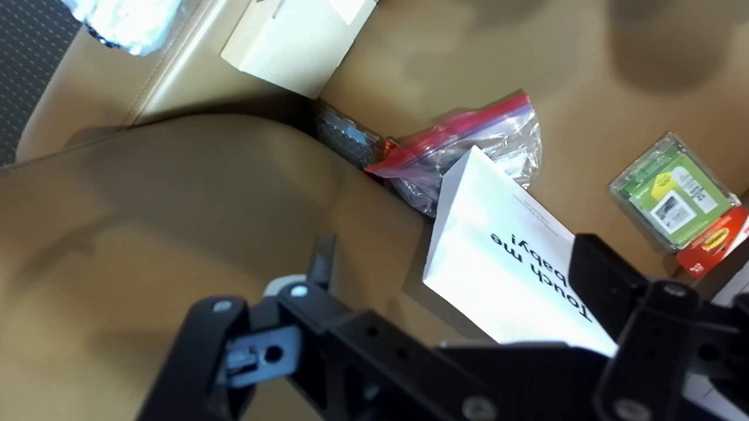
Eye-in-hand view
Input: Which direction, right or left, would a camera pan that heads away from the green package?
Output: left
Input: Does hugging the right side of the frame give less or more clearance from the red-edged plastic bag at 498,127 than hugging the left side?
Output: less
